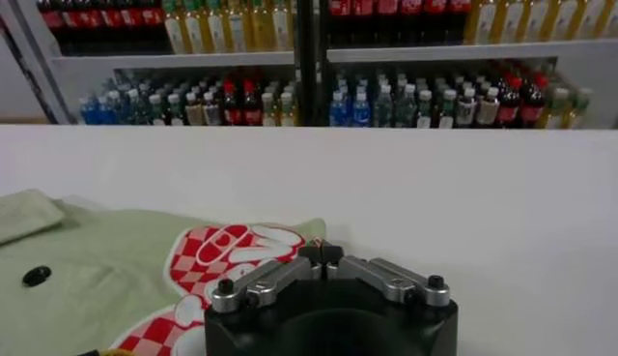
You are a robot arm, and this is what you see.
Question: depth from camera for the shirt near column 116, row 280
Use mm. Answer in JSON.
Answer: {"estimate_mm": 233}

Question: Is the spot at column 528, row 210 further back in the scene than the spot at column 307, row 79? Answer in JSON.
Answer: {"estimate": false}

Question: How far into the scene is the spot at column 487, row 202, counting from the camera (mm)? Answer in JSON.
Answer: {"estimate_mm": 284}

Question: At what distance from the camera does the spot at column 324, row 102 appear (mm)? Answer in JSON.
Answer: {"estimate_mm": 1087}

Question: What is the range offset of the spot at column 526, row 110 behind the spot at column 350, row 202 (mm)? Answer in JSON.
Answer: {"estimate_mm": 763}

